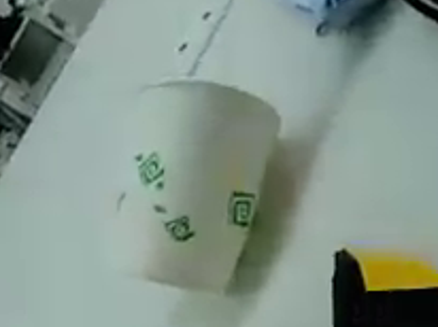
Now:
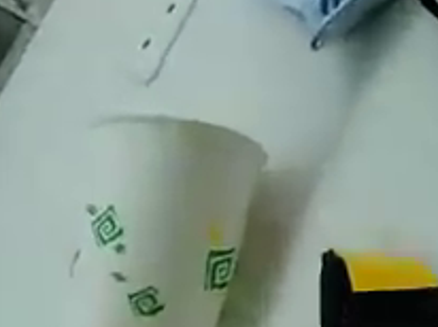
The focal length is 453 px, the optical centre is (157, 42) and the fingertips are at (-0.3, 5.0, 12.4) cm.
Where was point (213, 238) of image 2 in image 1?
[236, 183]
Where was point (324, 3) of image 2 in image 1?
[328, 0]
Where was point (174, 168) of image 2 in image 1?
[205, 122]
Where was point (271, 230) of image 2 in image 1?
[284, 181]
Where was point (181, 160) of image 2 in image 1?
[211, 116]
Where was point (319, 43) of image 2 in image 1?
[323, 30]
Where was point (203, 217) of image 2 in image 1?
[228, 164]
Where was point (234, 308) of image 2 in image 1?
[252, 255]
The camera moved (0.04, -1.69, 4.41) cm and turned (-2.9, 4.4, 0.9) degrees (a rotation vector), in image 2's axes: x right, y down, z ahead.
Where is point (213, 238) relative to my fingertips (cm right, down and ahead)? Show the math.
Same point in image 1: (236, 183)
Lens distortion: too large to triangulate
Estimated depth ~ 13.5 cm
Right of the camera ~ 1.8 cm
Down from the camera ~ 6.3 cm
Offset = (right, down, depth) - fingertips = (1.8, 6.3, 13.5) - (-0.3, 5.0, 12.4) = (2.1, 1.3, 1.1) cm
Between the fingers? maybe
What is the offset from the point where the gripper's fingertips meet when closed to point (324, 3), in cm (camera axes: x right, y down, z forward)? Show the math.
Same point in image 1: (328, 0)
Lens distortion: too large to triangulate
Estimated depth ~ 17.7 cm
Right of the camera ~ 6.9 cm
Down from the camera ~ -1.6 cm
Offset = (right, down, depth) - fingertips = (6.9, -1.6, 17.7) - (-0.3, 5.0, 12.4) = (7.2, -6.6, 5.3) cm
Between the fingers? no
